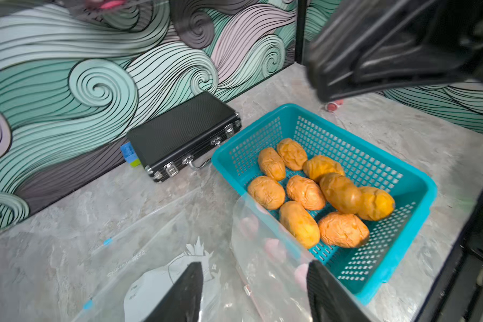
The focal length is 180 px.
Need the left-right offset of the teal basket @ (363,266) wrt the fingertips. Should be 16.6 cm right.
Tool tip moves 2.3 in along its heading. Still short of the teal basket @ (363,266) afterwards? Yes.
